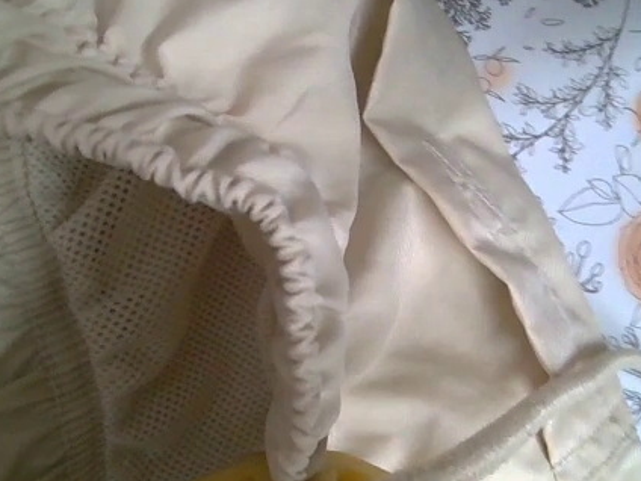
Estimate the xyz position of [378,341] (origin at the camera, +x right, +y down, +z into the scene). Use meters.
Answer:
(0.012, 0.021, 0.123)

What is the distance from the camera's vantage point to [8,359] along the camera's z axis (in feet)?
0.489

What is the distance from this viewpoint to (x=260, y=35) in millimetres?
111

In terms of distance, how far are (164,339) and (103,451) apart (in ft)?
0.132

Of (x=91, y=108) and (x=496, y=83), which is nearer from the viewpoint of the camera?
(x=91, y=108)

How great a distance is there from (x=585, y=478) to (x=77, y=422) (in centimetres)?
12.5

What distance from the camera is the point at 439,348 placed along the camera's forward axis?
0.419 ft

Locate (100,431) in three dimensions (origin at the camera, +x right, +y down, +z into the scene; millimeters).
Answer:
(-57, 50, 148)

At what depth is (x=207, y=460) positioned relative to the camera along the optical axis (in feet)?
0.421

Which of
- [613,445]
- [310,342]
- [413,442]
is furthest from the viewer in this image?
[613,445]

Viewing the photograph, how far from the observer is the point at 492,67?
214 millimetres

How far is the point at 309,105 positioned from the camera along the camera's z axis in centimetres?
11.1

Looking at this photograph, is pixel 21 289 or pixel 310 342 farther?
pixel 21 289

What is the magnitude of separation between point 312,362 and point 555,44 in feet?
0.625

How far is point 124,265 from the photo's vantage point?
134 mm

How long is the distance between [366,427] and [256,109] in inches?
2.57

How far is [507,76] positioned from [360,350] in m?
0.137

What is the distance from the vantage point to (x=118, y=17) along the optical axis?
0.351 ft

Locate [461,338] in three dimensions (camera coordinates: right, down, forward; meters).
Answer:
(0.031, 0.021, 0.129)

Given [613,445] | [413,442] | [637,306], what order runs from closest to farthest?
[413,442]
[613,445]
[637,306]

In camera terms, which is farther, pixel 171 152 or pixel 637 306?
pixel 637 306

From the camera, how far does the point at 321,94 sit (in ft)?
0.368

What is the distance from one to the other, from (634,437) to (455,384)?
0.188 feet
